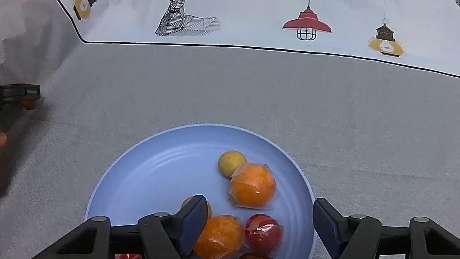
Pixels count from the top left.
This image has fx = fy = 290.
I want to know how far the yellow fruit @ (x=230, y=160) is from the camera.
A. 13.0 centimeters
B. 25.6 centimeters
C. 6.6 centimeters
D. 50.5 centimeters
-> B. 25.6 centimeters
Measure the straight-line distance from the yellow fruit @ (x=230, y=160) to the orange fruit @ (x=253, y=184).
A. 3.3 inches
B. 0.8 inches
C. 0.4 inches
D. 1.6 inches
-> D. 1.6 inches
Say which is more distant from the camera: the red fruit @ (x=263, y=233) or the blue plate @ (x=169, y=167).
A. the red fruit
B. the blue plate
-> B. the blue plate
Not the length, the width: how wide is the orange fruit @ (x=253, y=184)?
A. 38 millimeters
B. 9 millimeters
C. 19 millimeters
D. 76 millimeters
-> A. 38 millimeters
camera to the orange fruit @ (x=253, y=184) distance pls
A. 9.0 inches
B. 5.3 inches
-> A. 9.0 inches
